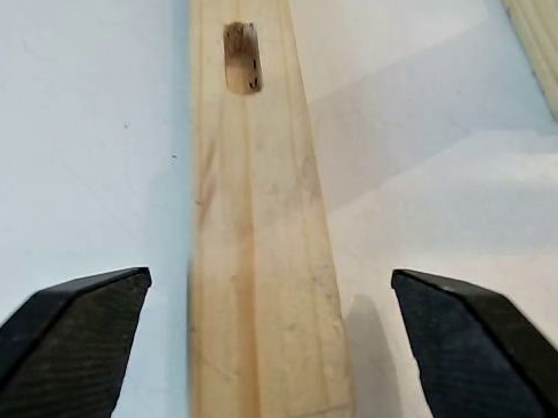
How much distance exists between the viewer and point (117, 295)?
8.0 centimetres

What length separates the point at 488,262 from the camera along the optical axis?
4.29 inches

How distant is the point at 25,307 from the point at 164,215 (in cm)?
5.5

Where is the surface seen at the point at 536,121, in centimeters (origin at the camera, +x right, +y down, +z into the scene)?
(9.4, -3.1, 13.6)

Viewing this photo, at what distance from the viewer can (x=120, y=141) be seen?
125 millimetres

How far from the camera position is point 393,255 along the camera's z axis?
0.110 m

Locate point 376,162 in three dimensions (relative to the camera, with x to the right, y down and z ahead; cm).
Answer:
(3.4, -1.6, 12.6)

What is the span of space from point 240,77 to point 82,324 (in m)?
0.089

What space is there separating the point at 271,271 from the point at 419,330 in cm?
3.7

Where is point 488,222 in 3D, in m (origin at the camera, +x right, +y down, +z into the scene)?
(0.068, 0.005, 0.116)

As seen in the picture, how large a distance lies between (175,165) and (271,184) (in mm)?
43

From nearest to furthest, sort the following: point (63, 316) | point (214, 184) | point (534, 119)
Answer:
point (63, 316)
point (214, 184)
point (534, 119)

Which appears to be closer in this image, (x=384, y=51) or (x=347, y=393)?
(x=347, y=393)

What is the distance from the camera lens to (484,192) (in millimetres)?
121

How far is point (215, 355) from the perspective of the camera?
7.4 cm

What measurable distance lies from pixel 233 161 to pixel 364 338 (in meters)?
0.063

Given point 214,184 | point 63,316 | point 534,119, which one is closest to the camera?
point 63,316

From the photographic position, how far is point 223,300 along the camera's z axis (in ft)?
0.262

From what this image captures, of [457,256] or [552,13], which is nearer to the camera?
[457,256]

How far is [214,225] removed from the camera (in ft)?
0.296

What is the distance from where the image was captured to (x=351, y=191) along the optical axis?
0.394 ft

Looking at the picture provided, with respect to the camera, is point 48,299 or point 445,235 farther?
point 445,235
